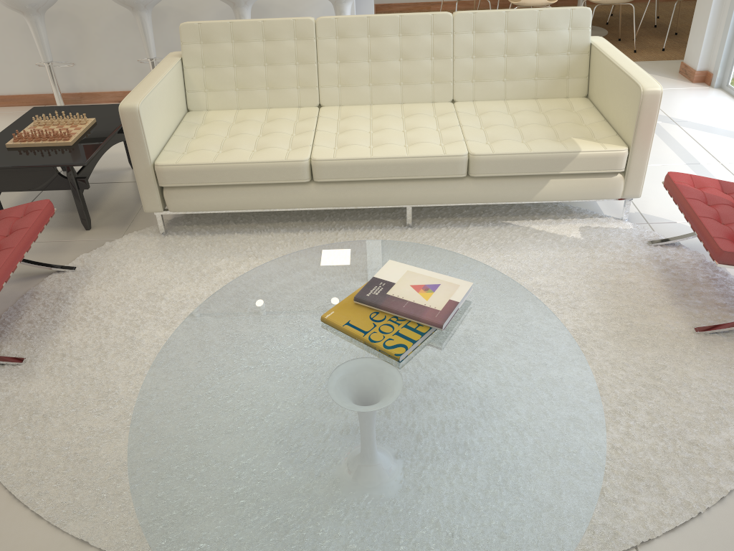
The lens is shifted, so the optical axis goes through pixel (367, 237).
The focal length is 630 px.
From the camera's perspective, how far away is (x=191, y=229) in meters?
3.44

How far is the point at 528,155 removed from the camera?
122 inches

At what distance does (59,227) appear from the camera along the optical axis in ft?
11.6

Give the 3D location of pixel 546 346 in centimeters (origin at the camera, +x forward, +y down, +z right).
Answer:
(195, 33, 55)

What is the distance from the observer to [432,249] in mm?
2446

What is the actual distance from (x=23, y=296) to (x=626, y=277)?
2800 mm

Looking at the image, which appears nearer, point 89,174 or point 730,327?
point 730,327

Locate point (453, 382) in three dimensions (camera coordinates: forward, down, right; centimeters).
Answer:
(183, 42, 25)

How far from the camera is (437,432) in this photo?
1.68 metres

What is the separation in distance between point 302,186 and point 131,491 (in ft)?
6.22

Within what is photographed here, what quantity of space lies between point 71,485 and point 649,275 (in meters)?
2.50

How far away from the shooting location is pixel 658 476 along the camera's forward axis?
2.00 metres

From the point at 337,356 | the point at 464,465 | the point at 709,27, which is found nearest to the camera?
the point at 464,465

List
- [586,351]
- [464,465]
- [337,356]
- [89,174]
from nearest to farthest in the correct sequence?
[464,465] < [337,356] < [586,351] < [89,174]

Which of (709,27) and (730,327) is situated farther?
(709,27)

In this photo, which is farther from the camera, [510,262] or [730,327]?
[510,262]

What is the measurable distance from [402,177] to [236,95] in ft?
4.01

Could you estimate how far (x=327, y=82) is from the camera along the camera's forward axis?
12.1 ft

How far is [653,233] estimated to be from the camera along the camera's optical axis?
323 cm

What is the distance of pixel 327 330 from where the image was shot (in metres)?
2.05

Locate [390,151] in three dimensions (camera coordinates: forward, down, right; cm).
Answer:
(317, -43, 12)

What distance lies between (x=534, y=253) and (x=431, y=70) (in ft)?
4.15

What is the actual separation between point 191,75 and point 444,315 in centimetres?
242
